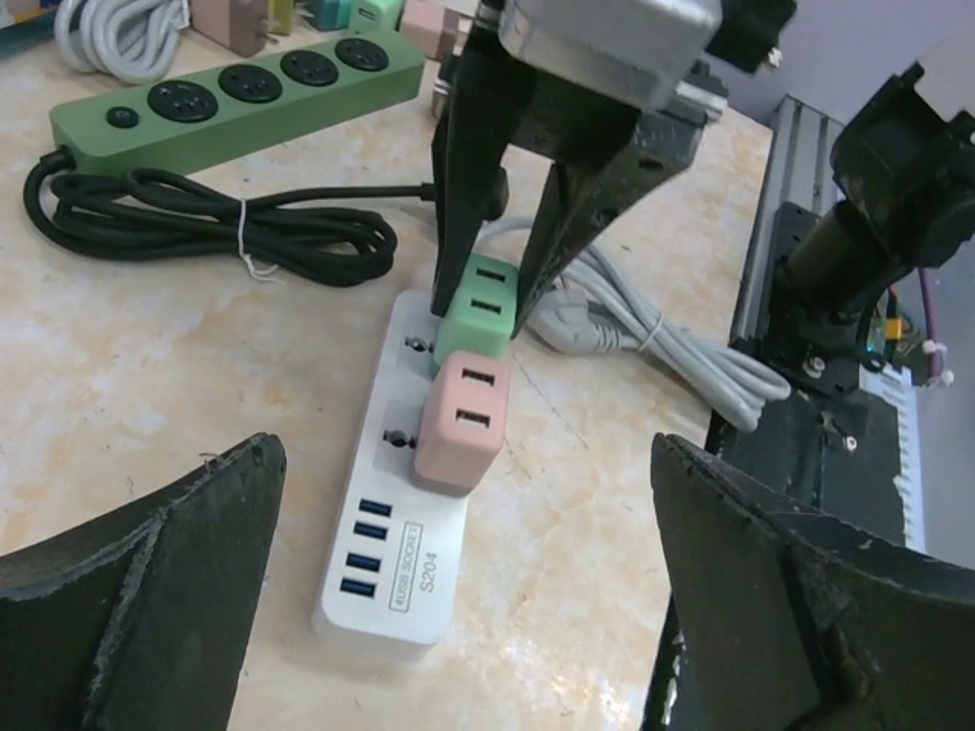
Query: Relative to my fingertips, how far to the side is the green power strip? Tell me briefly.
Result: My estimate is 4.9 in to the left.
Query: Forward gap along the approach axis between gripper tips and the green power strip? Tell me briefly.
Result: The green power strip is 11.1 in ahead.
